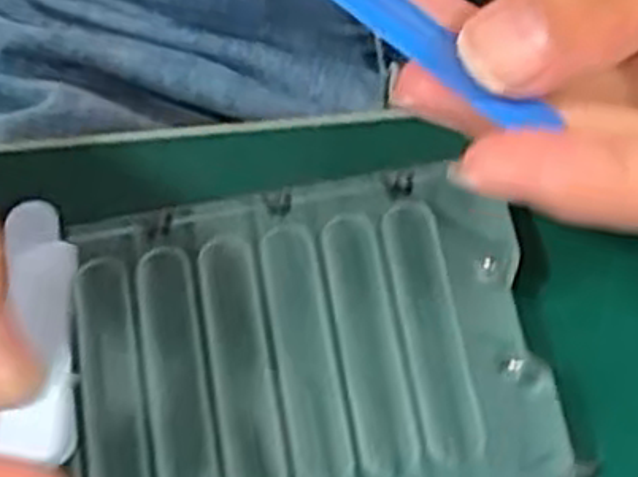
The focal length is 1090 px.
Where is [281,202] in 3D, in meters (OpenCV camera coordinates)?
(-0.007, -0.007, 0.214)

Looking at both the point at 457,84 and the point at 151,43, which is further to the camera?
the point at 151,43

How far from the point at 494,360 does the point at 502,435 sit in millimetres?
14

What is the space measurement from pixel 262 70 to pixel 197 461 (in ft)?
0.653

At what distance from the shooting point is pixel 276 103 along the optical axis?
0.366m

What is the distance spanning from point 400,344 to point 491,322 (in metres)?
0.018

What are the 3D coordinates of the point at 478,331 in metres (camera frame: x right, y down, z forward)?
(0.030, 0.017, 0.202)

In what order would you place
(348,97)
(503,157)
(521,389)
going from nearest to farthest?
(503,157), (521,389), (348,97)

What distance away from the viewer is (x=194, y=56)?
376 mm

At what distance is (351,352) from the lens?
20.1cm

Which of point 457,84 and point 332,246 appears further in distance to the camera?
point 332,246

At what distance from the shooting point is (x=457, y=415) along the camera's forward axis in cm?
19.5

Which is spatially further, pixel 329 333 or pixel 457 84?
pixel 329 333

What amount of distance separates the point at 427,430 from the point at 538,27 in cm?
7.5

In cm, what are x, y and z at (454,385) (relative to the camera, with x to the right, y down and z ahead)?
(2.5, 2.7, 19.7)

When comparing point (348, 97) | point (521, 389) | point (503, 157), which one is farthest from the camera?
point (348, 97)

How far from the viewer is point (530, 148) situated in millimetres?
152

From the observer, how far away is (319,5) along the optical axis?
0.352m

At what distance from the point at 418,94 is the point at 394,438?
0.065 meters

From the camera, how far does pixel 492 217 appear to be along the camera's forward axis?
0.693ft

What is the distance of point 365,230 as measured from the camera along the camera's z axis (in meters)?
0.210

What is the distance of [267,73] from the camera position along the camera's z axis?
0.369 m
